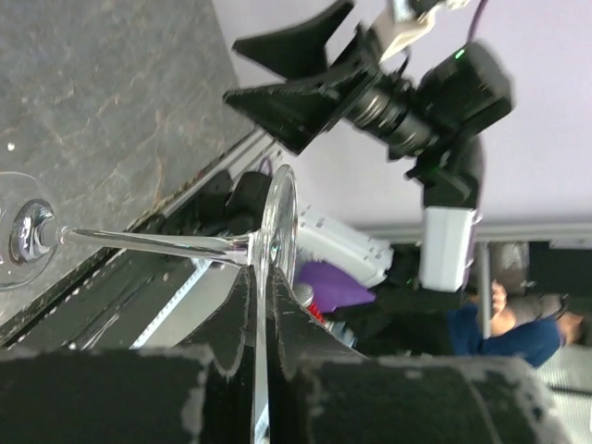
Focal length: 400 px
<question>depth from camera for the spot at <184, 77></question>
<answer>~63.8 cm</answer>
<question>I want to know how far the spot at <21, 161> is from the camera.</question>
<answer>~40.5 cm</answer>
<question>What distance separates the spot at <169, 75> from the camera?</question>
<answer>~60.6 cm</answer>
